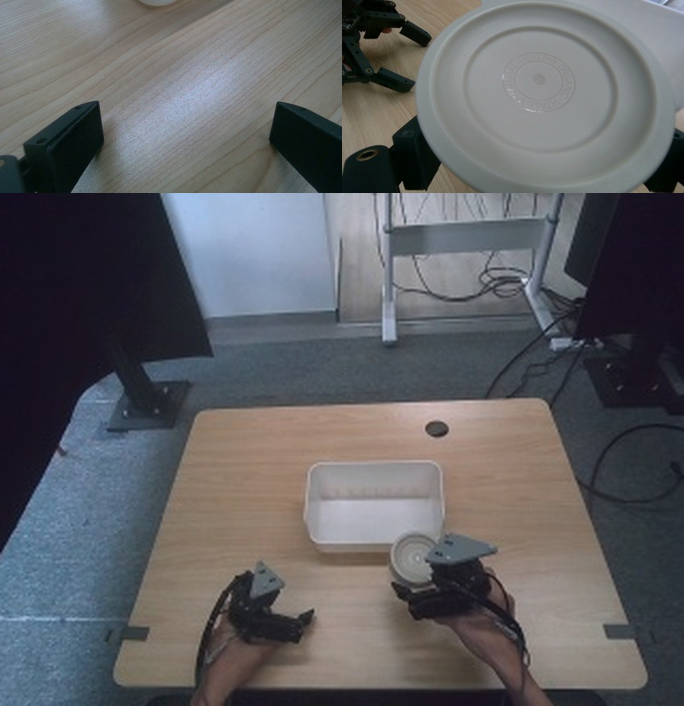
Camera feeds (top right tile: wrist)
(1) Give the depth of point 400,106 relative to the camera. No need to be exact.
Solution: 9 in
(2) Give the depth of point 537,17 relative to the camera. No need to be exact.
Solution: 4 in
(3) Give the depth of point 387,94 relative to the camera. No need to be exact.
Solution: 9 in
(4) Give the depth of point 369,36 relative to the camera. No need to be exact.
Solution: 10 in
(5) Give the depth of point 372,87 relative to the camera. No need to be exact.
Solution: 9 in
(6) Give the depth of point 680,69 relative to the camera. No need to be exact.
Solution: 8 in
